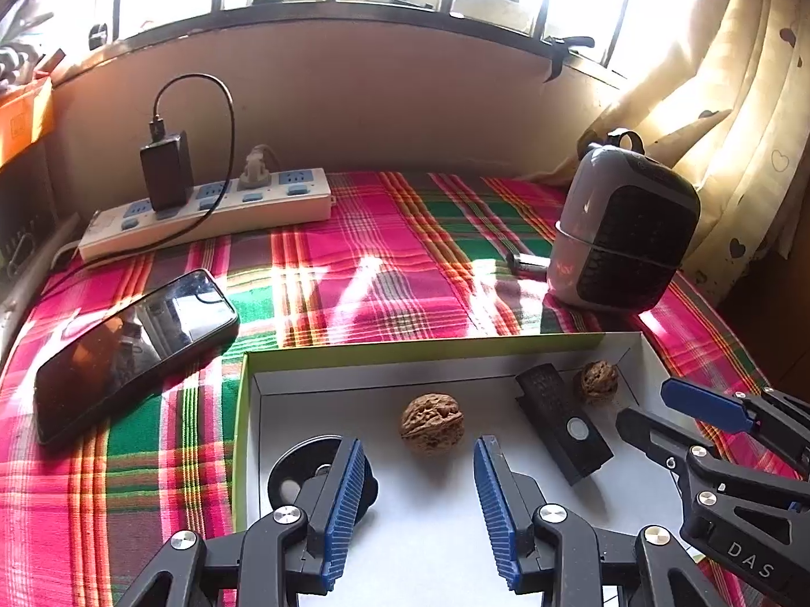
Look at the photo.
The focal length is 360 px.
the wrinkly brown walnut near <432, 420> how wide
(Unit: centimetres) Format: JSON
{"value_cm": 2.9}
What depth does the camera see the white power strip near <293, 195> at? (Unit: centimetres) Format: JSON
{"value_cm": 27.5}
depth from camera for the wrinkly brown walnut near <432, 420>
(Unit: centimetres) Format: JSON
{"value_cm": 15.5}
